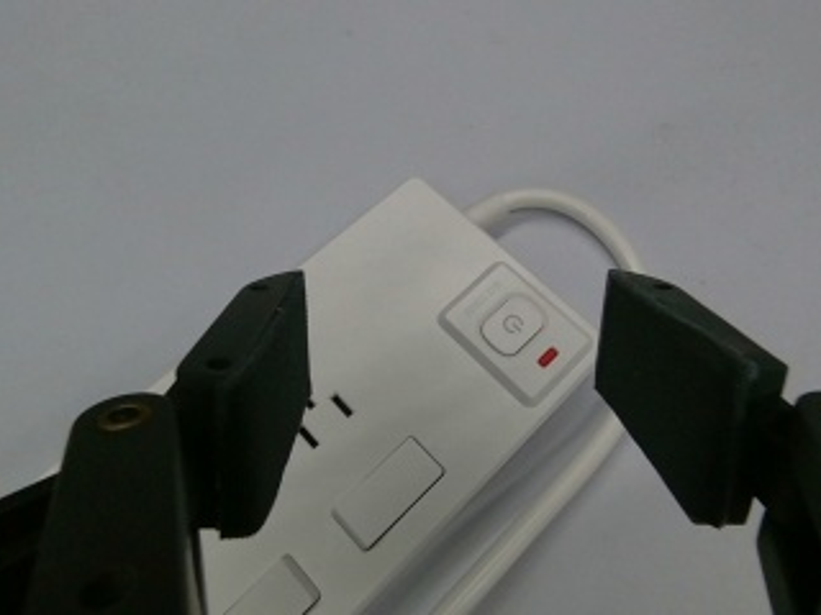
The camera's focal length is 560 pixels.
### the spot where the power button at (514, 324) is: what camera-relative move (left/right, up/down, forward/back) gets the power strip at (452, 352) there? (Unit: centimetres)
1.8 cm to the right, 0.8 cm up, 0.1 cm forward

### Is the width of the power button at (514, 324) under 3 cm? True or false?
true

